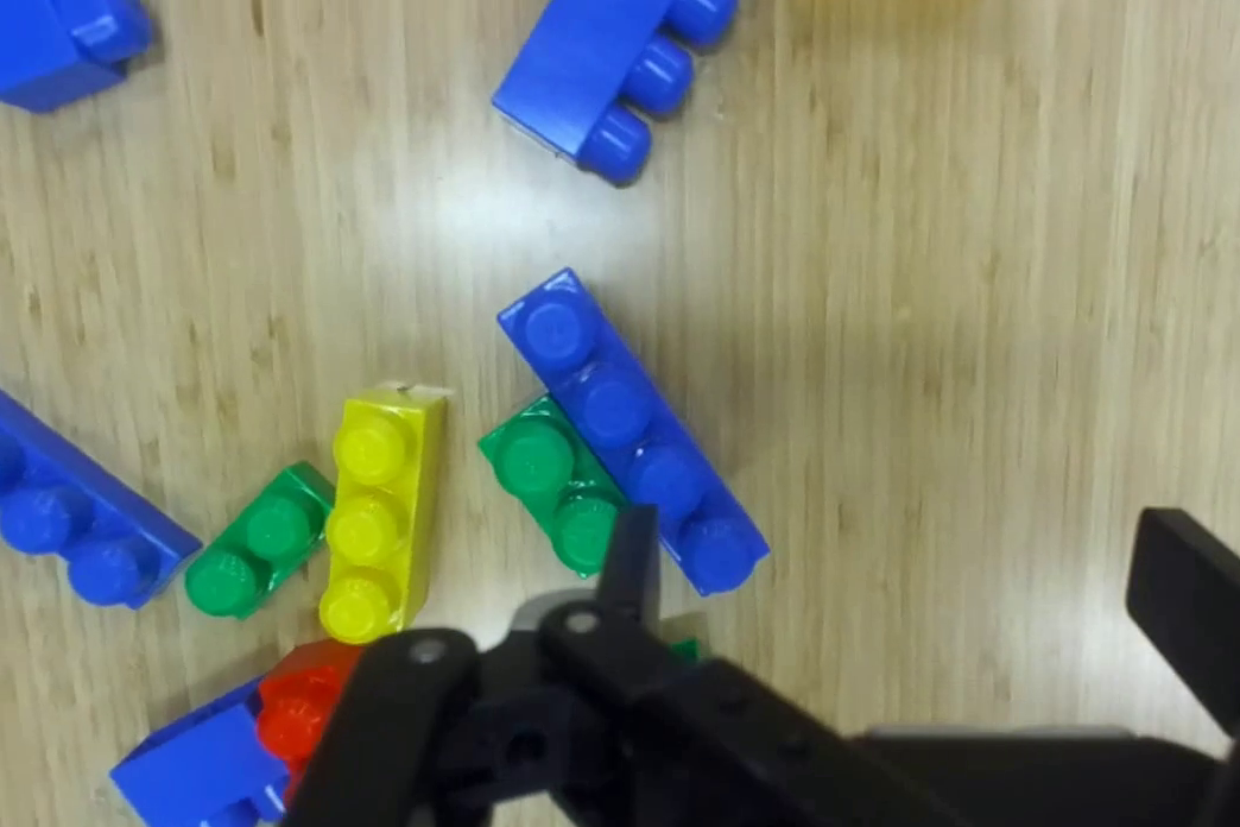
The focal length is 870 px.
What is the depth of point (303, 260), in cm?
35.6
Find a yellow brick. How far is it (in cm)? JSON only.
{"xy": [381, 510], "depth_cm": 32.5}
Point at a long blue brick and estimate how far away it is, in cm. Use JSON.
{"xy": [630, 417], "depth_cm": 28.6}
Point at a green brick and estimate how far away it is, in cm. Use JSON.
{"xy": [546, 465], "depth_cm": 28.8}
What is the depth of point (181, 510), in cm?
36.8
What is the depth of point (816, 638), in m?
0.412
